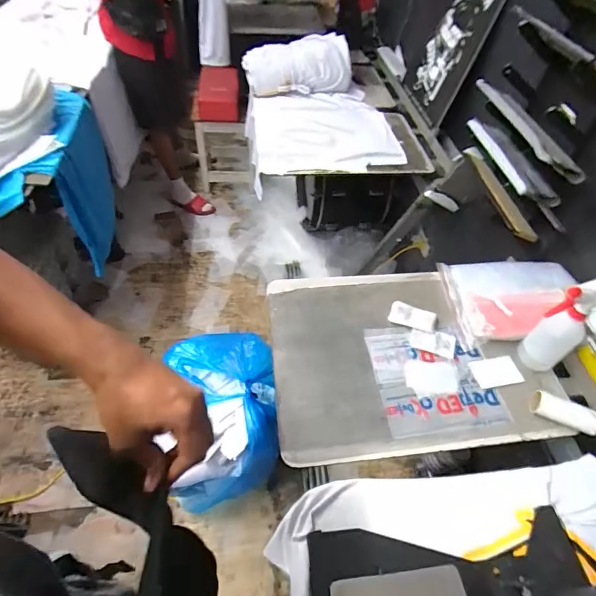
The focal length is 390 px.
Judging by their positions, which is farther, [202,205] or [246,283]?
[202,205]

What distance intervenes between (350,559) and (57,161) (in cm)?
117.3

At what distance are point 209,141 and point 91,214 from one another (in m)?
1.274

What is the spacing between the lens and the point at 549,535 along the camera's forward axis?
23.07 inches

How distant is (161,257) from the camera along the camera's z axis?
2019 millimetres

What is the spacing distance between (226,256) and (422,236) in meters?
0.995

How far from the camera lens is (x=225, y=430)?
1.136 m

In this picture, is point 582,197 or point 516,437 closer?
point 516,437

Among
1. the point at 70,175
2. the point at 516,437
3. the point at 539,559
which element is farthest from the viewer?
the point at 70,175

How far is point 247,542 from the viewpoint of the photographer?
1.259 metres

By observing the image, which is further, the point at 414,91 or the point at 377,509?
the point at 414,91

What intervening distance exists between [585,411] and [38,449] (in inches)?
63.96

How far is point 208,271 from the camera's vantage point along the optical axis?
197.1 cm

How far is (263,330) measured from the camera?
5.767ft

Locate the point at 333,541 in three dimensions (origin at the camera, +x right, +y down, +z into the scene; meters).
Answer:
(0.051, 0.348, 0.559)

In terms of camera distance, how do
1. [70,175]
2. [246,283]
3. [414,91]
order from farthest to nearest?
[246,283] > [414,91] > [70,175]

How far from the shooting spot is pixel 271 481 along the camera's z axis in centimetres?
132.5

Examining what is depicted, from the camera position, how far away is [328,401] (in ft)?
2.316

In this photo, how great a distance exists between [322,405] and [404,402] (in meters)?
0.155

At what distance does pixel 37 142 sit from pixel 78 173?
14.0 cm

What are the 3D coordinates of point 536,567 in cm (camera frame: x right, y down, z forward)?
(34.4, 38.8, 55.6)

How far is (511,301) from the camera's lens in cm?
83.8

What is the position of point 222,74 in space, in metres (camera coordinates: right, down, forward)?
(-0.374, -1.104, 1.907)
